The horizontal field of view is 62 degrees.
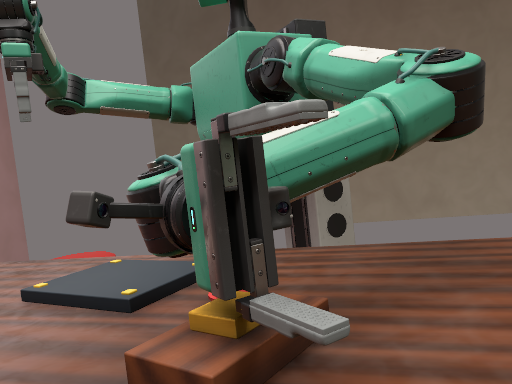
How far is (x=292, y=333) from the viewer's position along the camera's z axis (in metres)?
0.25

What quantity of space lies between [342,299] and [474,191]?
18.458 feet

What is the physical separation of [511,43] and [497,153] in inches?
51.98

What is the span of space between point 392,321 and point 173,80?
6.51 metres

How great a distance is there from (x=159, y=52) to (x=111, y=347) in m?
6.66

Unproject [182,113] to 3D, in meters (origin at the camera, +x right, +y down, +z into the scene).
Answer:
(-0.218, -0.232, 1.271)

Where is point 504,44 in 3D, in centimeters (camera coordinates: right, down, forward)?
(300.1, -178.1, 518.7)

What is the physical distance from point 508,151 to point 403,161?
4.017 feet

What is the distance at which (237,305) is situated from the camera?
0.31m

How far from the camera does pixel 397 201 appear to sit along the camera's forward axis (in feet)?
18.74

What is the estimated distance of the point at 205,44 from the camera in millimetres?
6299

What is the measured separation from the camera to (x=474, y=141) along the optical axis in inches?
211.71

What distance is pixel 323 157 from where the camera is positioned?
0.43 m

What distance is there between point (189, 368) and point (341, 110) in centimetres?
30.1

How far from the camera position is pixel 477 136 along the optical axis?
5362 mm

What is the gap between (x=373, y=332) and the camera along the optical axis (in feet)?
1.24

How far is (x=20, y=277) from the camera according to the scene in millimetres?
793

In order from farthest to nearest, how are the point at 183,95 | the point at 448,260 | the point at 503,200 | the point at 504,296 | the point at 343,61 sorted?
the point at 503,200 → the point at 183,95 → the point at 343,61 → the point at 448,260 → the point at 504,296

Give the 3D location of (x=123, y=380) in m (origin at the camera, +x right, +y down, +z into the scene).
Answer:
(-0.105, 0.149, 0.340)

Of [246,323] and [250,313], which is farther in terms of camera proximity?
[246,323]

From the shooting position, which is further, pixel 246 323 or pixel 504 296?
pixel 504 296

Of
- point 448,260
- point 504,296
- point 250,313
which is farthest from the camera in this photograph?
point 448,260
